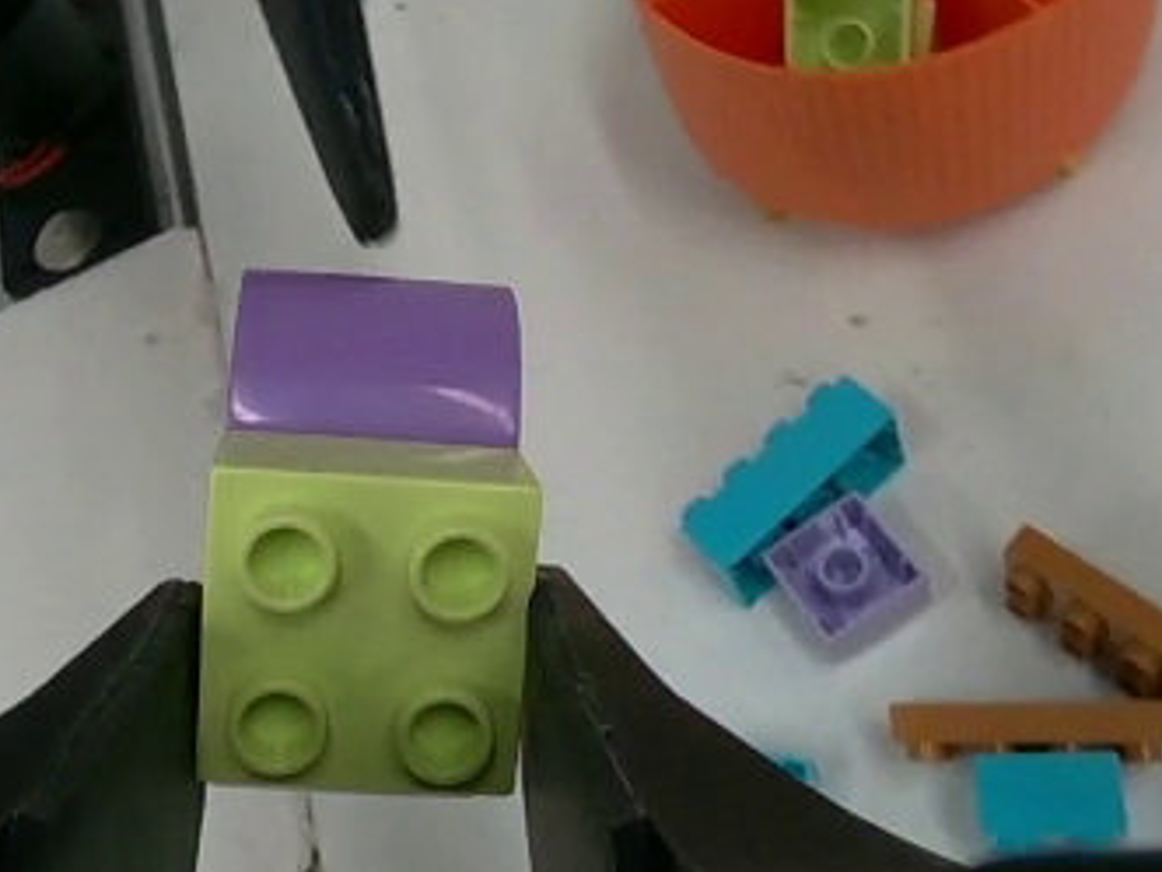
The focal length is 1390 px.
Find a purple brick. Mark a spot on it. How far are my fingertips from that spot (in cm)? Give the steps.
Where the fingertips would meet: pixel (367, 606), depth: about 14.9 cm
Purple brick: pixel (334, 355), depth: about 15.3 cm
Ahead = object depth - fingertip depth = 15.3 - 14.9 = 0.4 cm
Right of the fingertips: about -0.4 cm
Down from the fingertips: about -2.7 cm
Distance = sqrt(ahead^2 + right^2 + down^2) = sqrt(0.4^2 + (-0.4)^2 + (-2.7)^2) = 2.8 cm
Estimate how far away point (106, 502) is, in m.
0.501
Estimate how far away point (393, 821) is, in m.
0.407
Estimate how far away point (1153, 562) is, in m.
0.360
